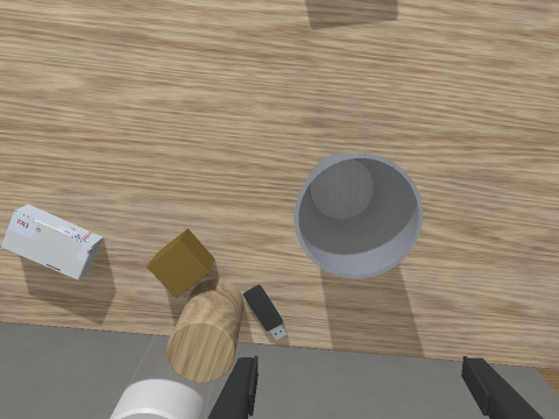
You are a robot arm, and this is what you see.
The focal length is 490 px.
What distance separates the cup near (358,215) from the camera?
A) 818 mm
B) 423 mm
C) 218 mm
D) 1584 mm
B) 423 mm
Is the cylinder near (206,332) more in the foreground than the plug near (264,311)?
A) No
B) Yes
B) Yes
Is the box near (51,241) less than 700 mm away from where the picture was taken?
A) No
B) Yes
B) Yes
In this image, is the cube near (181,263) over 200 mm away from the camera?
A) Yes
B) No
A) Yes
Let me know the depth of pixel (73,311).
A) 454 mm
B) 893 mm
A) 454 mm
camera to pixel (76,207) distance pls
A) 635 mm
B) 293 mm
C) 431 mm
C) 431 mm
